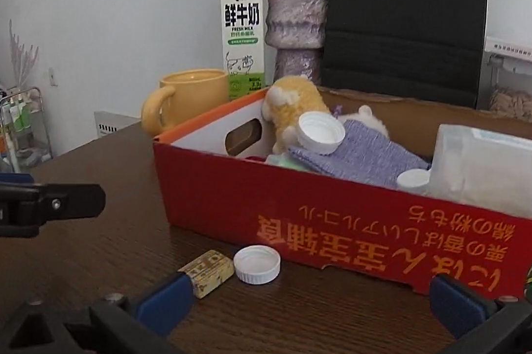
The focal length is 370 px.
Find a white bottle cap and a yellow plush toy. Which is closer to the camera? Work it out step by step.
White bottle cap: pixel (258, 263), depth: about 22.7 cm
Yellow plush toy: pixel (293, 96), depth: about 34.2 cm
Depths: 22.7 < 34.2
Answer: white bottle cap
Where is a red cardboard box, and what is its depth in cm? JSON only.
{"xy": [391, 234], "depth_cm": 20.1}
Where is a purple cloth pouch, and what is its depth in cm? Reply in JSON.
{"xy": [367, 157], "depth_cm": 32.3}
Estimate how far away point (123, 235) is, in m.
0.261
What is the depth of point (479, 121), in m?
0.362
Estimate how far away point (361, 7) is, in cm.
52.1
